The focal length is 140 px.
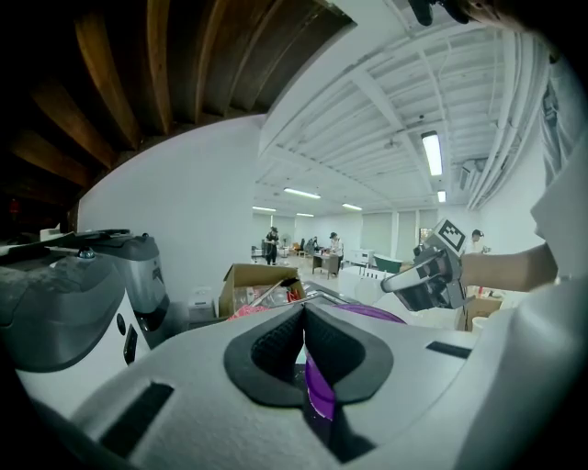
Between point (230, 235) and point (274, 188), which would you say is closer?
point (230, 235)

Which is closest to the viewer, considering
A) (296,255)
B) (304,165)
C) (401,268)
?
(304,165)

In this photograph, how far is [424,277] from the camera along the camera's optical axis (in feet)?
0.566

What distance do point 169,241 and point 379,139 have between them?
284.1 cm

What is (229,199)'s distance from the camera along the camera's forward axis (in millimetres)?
1231

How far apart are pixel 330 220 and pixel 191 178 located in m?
5.088

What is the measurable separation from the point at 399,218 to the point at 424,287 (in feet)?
18.822

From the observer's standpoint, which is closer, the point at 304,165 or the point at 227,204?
the point at 227,204

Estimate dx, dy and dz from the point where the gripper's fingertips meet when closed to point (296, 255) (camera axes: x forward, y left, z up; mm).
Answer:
(5674, 109, -809)

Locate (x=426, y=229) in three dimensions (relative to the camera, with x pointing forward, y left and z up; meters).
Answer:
(3.932, -4.573, 0.189)

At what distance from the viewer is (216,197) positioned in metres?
1.149

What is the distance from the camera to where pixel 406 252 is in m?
4.374

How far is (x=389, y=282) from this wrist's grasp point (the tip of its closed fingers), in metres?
0.177

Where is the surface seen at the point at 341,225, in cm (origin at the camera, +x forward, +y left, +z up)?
(548.6, -172.5, 40.0)

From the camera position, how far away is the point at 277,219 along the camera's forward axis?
18.668 ft

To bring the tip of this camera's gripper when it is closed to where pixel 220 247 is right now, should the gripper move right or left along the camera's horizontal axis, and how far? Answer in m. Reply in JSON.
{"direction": "left", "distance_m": 0.742}

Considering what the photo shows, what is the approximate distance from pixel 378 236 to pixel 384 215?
0.841 metres

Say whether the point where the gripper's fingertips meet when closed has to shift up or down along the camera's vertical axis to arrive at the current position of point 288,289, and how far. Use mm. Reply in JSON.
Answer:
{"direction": "down", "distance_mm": 380}

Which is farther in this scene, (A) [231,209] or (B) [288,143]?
(B) [288,143]

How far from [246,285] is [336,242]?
391.2 centimetres

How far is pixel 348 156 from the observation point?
2.307 meters

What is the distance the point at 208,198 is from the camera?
1.103m

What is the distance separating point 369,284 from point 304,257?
18.166ft

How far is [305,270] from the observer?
4887 mm

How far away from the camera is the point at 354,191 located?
4.010 m

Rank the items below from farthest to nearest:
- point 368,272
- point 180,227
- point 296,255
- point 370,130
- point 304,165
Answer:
point 296,255, point 368,272, point 304,165, point 370,130, point 180,227

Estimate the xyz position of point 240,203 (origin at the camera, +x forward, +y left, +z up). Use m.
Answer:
(1.309, 0.584, 0.320)
